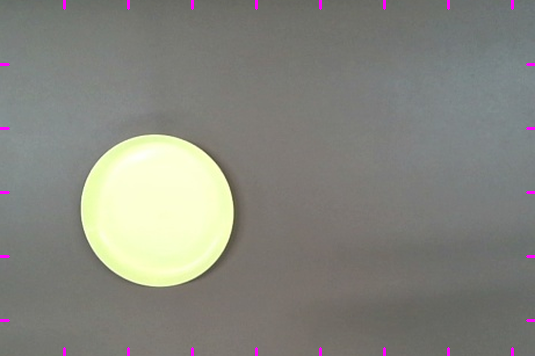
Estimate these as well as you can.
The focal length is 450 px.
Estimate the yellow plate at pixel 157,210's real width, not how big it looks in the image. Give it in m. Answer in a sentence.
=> The breadth of the yellow plate at pixel 157,210 is about 0.187 m.
